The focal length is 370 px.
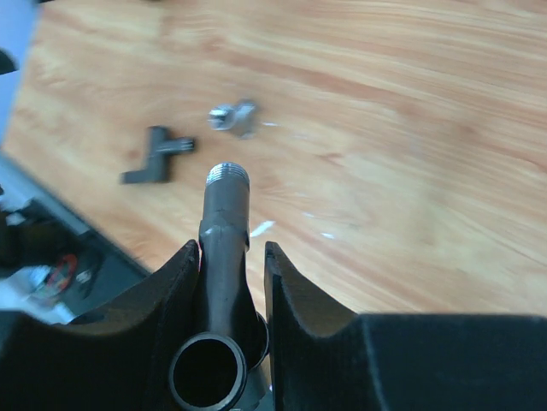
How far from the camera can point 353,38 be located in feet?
1.105

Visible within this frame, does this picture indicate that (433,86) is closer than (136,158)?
Yes

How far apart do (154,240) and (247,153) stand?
0.528ft

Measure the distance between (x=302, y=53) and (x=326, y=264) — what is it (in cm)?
20.3

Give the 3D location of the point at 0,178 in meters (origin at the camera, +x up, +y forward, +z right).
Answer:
(0.048, 0.623, -0.491)

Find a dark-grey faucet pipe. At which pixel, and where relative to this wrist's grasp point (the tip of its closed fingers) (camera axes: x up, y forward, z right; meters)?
(226, 201), offset (0.020, -0.004, -0.003)

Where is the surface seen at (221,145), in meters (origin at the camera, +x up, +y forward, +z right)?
(0.066, 0.399, -0.057)

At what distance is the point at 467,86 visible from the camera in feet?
0.959

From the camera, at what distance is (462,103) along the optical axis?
29.3 cm

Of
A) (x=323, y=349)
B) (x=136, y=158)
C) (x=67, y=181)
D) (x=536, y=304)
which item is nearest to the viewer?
(x=323, y=349)

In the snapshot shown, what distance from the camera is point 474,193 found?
0.938 ft

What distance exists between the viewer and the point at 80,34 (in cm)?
53.5

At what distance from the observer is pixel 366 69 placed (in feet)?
1.081

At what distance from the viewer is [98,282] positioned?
1.565 ft

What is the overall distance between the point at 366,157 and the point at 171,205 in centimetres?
23.0

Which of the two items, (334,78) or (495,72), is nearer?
(495,72)

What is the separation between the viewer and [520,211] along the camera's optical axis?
0.272m
